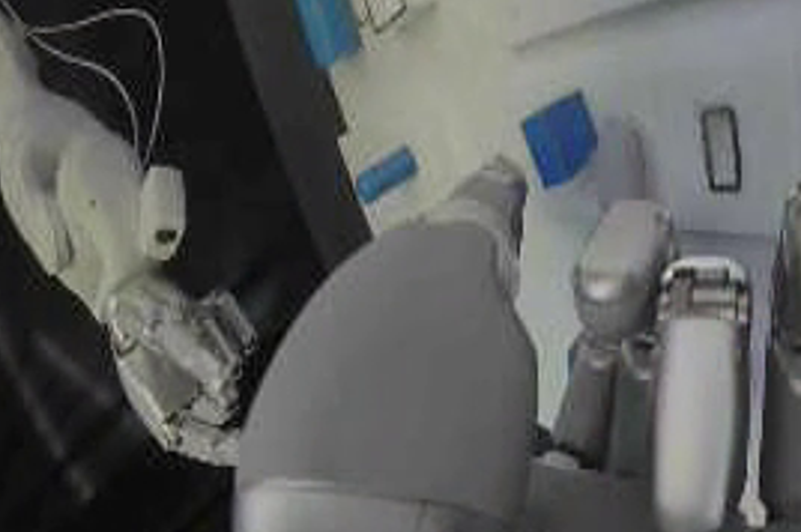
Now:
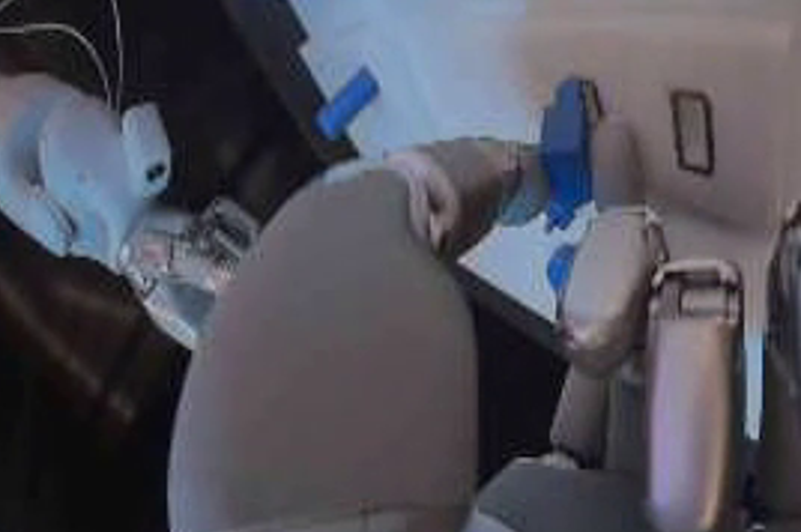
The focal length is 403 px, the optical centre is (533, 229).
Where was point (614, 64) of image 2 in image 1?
[638, 99]
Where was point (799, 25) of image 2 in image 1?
[792, 33]
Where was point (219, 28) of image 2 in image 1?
[255, 123]
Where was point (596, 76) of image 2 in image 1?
[622, 113]
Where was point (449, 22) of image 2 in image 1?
[495, 91]
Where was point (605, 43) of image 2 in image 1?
[636, 79]
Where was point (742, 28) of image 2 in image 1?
[748, 44]
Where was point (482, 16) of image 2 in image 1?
[527, 80]
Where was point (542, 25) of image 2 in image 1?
[582, 76]
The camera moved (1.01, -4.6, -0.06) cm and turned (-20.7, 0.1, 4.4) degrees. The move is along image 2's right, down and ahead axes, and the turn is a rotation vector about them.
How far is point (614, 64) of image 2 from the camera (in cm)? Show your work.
Same point in image 1: (638, 99)
Lens distortion: too large to triangulate
Depth by eye ~ 11.3 cm
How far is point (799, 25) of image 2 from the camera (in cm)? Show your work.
Same point in image 1: (792, 33)
Lens distortion: too large to triangulate
Depth by eye ~ 7.5 cm
